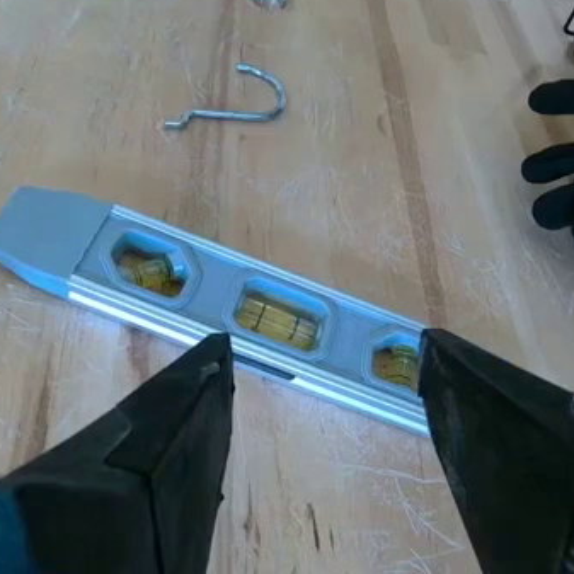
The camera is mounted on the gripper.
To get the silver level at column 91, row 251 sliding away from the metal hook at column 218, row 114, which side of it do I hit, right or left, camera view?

right

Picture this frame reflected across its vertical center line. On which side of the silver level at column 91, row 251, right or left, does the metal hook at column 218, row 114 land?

left

